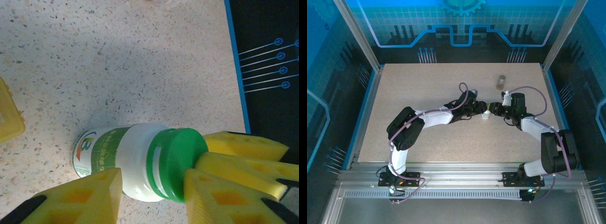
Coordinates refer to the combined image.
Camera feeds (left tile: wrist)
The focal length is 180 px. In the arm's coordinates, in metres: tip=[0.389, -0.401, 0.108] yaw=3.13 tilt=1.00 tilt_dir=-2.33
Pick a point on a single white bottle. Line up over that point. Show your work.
Single white bottle: at (116, 159)
Where the gripper would land: (152, 178)
Gap right in the image ≈ -0.003 m
Gap up in the image ≈ 0.009 m
Image right, in the arm's axes = (cos(yaw), sin(yaw)) = (cos(3.13), sin(3.13)) = (-1.000, 0.012)
Image up, in the arm's axes = (-sin(yaw), cos(yaw)) = (-0.012, -1.000)
Move = gap right · image right + gap up · image up = -0.003 · (-1.000, 0.012) + 0.009 · (-0.012, -1.000) = (0.003, -0.009) m
New position = tip + move = (0.389, -0.401) + (0.003, -0.009) = (0.392, -0.410) m
Length of the move = √(0.003² + (-0.009)²) = 0.009 m
Lined up to begin with (within 0.02 m)? 0.009 < 0.02, so yes
